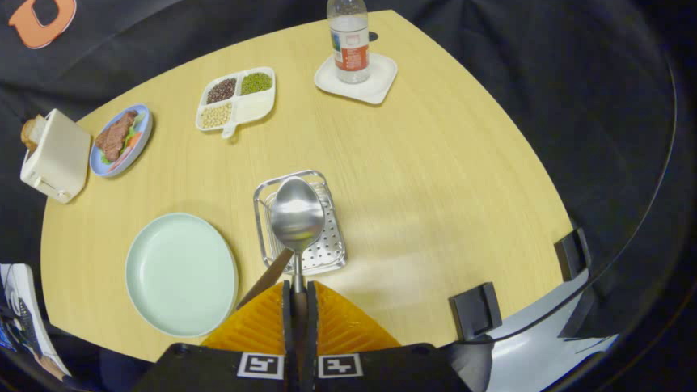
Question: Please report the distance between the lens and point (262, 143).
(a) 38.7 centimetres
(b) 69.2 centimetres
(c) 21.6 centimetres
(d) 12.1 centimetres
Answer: (a)

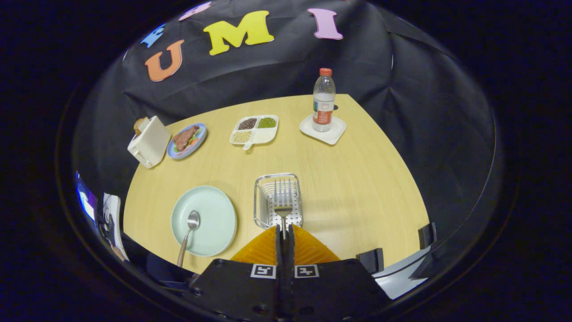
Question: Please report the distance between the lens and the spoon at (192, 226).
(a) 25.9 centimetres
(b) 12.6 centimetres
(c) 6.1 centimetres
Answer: (a)

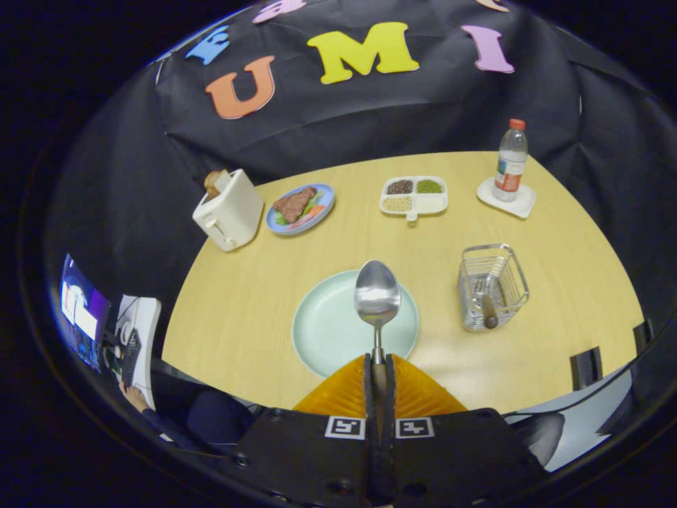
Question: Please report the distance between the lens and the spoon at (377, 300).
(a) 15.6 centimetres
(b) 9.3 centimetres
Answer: (a)

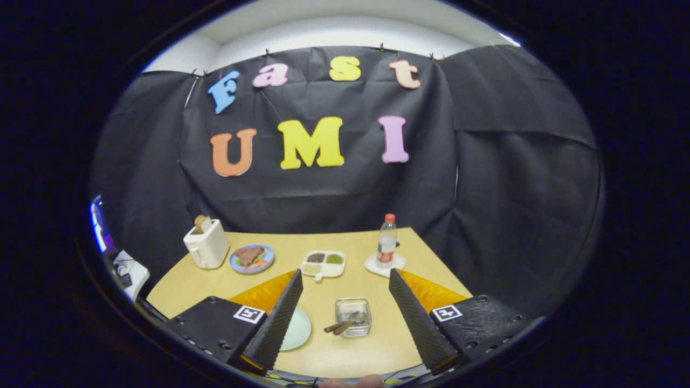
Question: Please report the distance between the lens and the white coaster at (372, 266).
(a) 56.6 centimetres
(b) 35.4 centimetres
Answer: (a)

